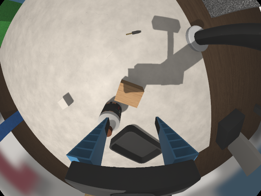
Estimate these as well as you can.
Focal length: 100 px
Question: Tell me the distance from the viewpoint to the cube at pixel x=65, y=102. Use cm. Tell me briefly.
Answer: Looks like 28.7 cm.

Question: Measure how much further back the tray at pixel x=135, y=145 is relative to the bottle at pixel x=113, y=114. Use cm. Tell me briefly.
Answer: Approximately 15.6 cm.

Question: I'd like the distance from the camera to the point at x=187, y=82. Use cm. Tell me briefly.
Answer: The depth is 29.9 cm.

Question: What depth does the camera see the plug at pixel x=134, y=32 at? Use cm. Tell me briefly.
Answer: Roughly 23.6 cm from the viewpoint.

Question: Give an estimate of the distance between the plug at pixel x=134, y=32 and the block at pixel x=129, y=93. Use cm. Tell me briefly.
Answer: 17.5 cm

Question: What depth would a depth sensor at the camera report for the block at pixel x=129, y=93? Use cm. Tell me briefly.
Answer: Roughly 26.8 cm.

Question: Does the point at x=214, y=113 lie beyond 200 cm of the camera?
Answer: No

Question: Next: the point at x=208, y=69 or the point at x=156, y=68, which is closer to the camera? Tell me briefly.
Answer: Should be the point at x=156, y=68.

